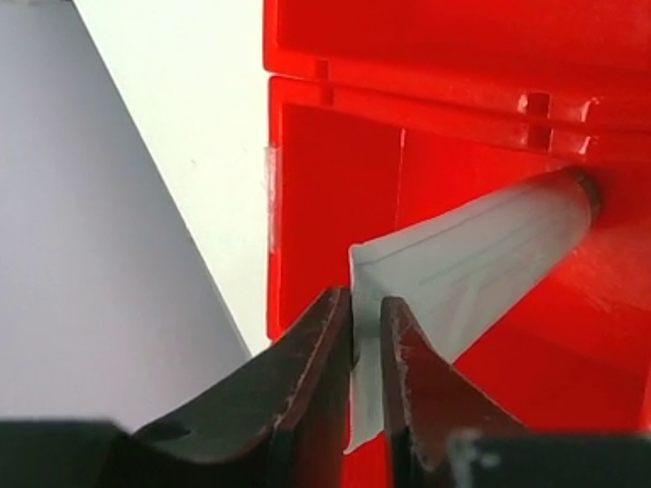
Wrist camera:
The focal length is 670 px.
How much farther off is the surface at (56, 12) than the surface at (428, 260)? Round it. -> 0.44m
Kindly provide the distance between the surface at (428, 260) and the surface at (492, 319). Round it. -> 0.04m
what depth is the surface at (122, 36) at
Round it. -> 0.49m
